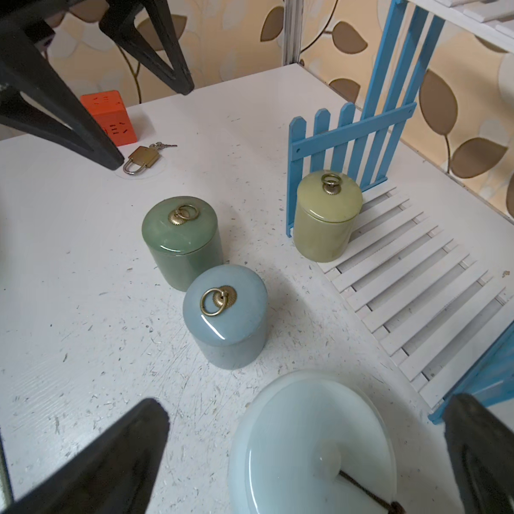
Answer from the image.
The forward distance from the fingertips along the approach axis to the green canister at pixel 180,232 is 22.1 cm.
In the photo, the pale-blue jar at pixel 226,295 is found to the left of the gripper.
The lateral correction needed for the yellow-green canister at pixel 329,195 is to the right.
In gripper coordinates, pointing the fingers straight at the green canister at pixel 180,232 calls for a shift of 13.1 cm to the left and 3.3 cm down.
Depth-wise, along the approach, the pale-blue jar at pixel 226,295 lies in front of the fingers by 15.9 cm.
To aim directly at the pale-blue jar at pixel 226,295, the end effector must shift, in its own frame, down.
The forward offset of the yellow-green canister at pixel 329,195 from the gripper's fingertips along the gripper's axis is 26.1 cm.
